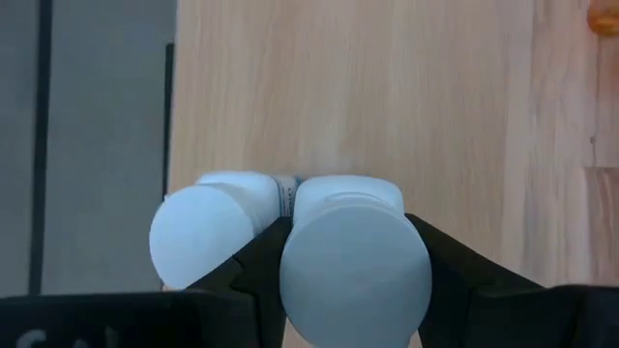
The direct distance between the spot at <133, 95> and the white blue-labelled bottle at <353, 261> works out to 1424 millimetres.
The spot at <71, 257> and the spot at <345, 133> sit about 1564 millimetres from each other.
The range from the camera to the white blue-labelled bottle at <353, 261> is 76 millimetres.
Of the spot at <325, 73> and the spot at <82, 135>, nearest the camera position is the spot at <325, 73>.
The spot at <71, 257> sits 1298 millimetres from the camera.
